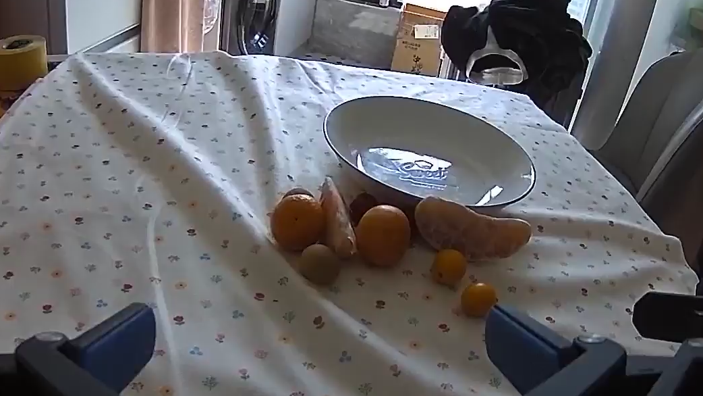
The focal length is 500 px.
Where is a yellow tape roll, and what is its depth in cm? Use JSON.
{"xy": [17, 62], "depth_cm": 51.3}
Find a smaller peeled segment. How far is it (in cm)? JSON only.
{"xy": [337, 217], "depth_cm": 34.5}
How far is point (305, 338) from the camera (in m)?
0.294
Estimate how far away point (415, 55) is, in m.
2.581
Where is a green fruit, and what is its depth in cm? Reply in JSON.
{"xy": [319, 264], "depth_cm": 32.9}
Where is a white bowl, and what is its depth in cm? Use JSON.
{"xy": [429, 142], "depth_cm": 51.8}
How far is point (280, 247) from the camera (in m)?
0.357
